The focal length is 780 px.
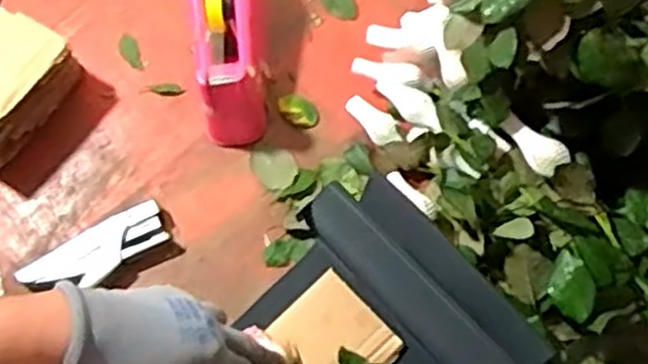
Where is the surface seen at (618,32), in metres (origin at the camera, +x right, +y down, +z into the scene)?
(0.209, -0.106, 0.556)

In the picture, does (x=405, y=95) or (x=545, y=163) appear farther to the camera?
(x=405, y=95)

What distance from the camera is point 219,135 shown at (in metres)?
0.79

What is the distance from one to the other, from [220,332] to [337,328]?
0.13 meters

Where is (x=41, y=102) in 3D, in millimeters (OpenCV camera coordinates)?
(-287, -81, 785)

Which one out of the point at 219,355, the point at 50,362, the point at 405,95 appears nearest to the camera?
the point at 50,362

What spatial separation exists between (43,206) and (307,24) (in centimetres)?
34.5

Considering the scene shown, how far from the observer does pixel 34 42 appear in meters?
0.77

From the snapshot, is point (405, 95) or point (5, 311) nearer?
point (5, 311)

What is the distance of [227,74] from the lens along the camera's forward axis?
74.3 cm

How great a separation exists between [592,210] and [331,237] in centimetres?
24.3

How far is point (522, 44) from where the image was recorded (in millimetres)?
639

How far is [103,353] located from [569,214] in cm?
41.3

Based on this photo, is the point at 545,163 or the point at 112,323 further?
the point at 545,163

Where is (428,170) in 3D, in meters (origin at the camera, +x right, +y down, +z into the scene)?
(0.103, -0.012, 0.776)

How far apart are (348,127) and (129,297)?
13.84 inches

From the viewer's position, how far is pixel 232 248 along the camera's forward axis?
0.78 m

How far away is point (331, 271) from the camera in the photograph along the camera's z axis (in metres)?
0.70

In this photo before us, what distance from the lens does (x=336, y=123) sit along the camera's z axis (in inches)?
32.51

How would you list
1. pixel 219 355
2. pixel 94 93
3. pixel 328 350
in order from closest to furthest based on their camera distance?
pixel 219 355, pixel 328 350, pixel 94 93

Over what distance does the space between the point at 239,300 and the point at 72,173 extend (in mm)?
223

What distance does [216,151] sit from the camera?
81.2cm

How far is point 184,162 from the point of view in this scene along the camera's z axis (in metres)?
0.81
